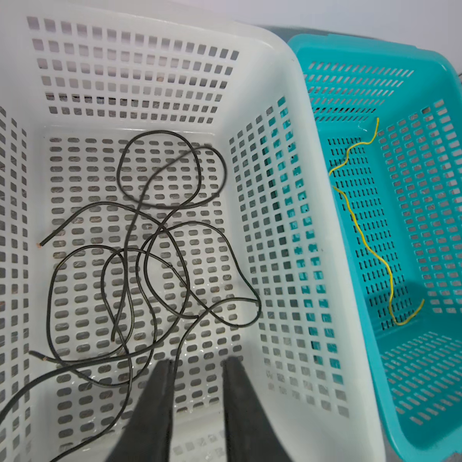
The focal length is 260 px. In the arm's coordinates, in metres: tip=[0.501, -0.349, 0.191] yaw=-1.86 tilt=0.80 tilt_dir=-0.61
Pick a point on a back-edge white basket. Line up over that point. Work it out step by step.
Back-edge white basket: at (267, 52)
Spot straight below the gripper: (138, 336)
Error right in the image ~ 0.085 m
Error up in the image ~ 0.222 m
Image right, in the arm's axes = (cos(yaw), sin(yaw)) = (cos(-1.86), sin(-1.86)) = (-0.285, -0.958)
Image up, in the arm's axes = (-sin(yaw), cos(yaw)) = (0.958, -0.285)
Move = error right * image right + error up * image up = 0.085 * (-0.285, -0.958) + 0.222 * (0.958, -0.285) = (0.188, -0.145) m
New position = tip + move = (0.501, -0.349) + (0.188, -0.145) = (0.689, -0.494) m
Length of the move = sqrt(0.188**2 + (-0.145)**2) = 0.237 m
Lined up to begin with (within 0.02 m)? 0.237 >= 0.02, so no
